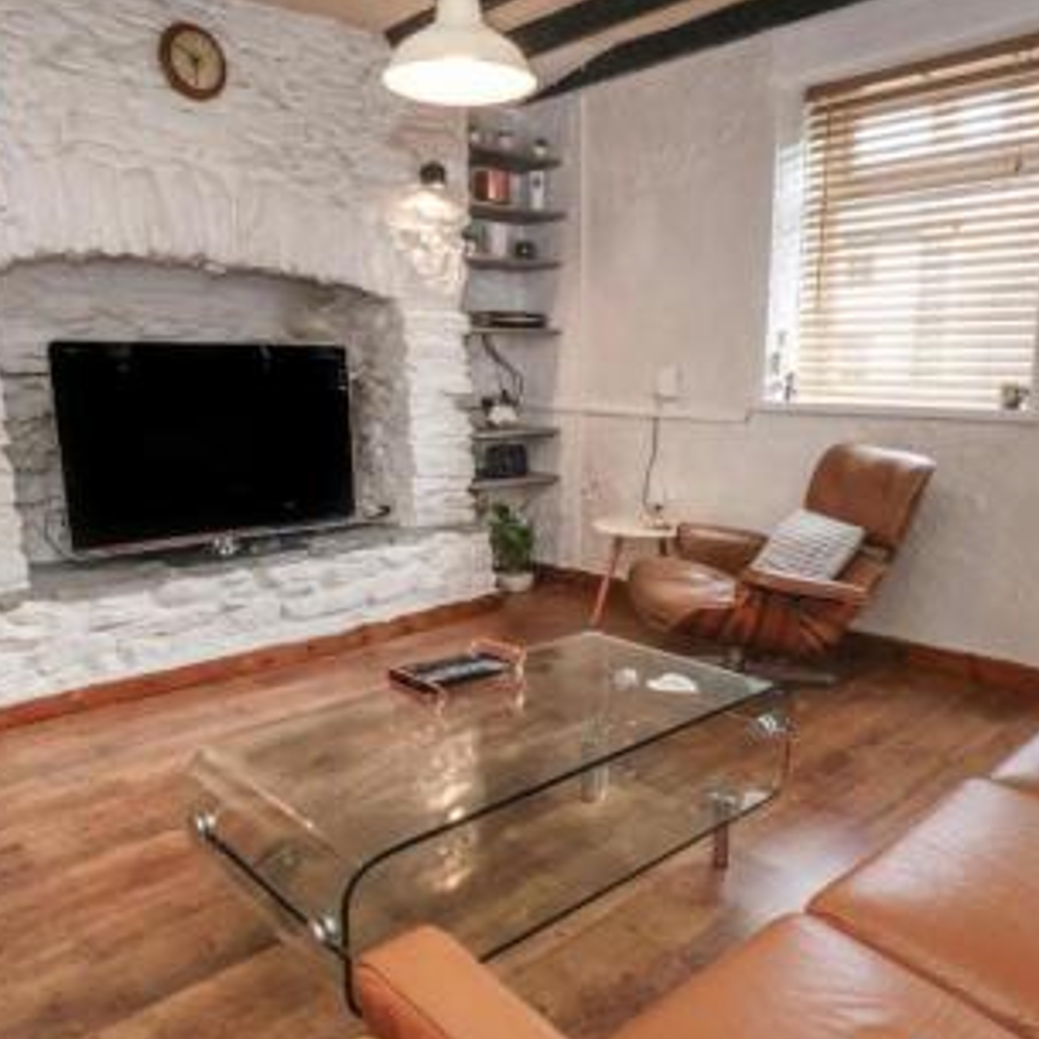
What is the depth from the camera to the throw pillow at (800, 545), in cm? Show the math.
Edge pixels: (767, 536), (851, 561)
Actual size parallel to the image plane ≈ 30.5 cm
Size in the image = sqrt((851 - 767)^2 + (561 - 536)^2) = 88 px
Focal length ≈ 890 px
Distance from the camera = focal length * actual size / size in the image = 890 * 30.5 / 88 = 308.5 cm
